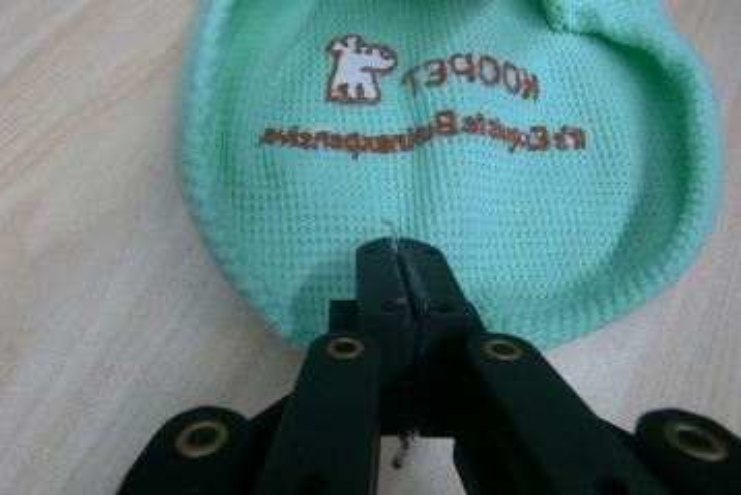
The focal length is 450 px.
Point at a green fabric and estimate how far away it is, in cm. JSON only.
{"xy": [555, 185], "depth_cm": 11.1}
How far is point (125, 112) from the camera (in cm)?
12.2
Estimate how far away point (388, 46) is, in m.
0.13
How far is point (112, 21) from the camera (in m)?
0.13
